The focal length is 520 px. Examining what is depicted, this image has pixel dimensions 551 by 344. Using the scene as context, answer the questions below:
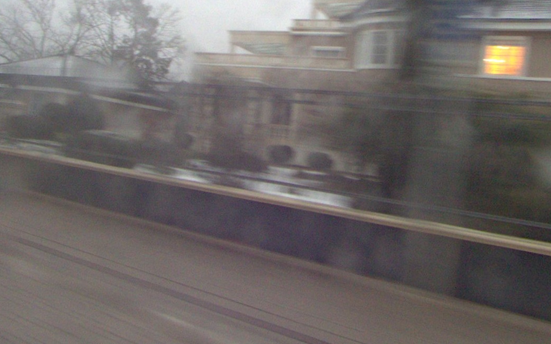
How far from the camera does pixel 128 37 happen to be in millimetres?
64278

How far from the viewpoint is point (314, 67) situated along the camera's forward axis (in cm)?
2834

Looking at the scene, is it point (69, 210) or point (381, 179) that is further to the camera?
point (69, 210)

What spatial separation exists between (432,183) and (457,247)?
69 cm

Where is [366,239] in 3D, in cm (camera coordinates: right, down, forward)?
(104, 74, 609)

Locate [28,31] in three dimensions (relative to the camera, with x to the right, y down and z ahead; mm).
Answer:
(-26626, -14511, 53980)

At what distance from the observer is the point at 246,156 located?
10462 mm

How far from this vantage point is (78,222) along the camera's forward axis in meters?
7.00

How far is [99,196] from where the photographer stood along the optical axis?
26.7 feet

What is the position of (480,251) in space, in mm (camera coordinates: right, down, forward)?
(2073, 772, 5424)

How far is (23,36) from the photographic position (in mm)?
53823

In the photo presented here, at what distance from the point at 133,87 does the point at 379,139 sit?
3.82 metres

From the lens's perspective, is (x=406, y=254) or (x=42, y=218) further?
(x=42, y=218)

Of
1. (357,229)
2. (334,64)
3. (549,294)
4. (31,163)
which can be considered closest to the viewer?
(549,294)

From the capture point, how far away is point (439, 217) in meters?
5.36

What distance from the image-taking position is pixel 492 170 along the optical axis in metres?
8.81

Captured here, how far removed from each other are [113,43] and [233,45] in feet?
112

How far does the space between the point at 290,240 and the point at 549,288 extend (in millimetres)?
2805

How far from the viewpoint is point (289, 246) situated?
20.9 ft

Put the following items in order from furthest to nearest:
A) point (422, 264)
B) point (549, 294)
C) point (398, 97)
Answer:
point (398, 97) → point (422, 264) → point (549, 294)

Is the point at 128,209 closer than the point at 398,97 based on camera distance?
No

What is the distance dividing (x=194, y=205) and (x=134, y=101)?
197 cm

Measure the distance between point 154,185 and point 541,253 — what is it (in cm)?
500
